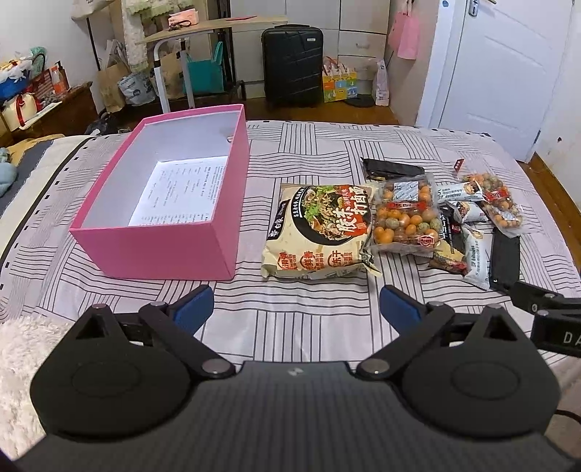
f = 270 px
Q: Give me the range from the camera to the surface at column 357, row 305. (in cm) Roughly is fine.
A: 31 cm, roughly.
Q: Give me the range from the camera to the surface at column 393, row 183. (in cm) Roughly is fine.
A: 42 cm, roughly.
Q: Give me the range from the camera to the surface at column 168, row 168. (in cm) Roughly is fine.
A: 50 cm, roughly.
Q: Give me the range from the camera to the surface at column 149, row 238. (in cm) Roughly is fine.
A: 26 cm, roughly.
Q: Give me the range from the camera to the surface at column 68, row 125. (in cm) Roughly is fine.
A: 88 cm, roughly.
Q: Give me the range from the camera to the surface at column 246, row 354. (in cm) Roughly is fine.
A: 27 cm, roughly.
